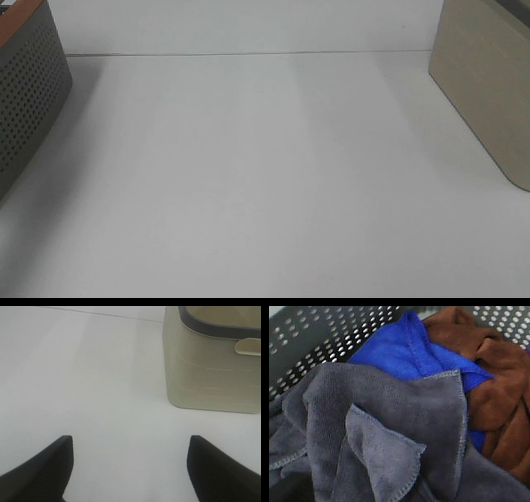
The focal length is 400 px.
Operator: How far must you still advance to be level with the towel at column 410, row 486?
Robot: ~0.117 metres.
Operator: How far must you still advance to be level with the basket atop blue cloth at column 401, row 352?
Robot: ~0.245 metres.
Operator: How far left or right of the fingertips is the basket atop blue cloth at column 401, row 352?
Robot: Left: 0.038 metres.
Operator: Estimate the left/right move needed to align the gripper with the towel at column 410, row 486.
Robot: Left: 0.022 metres.
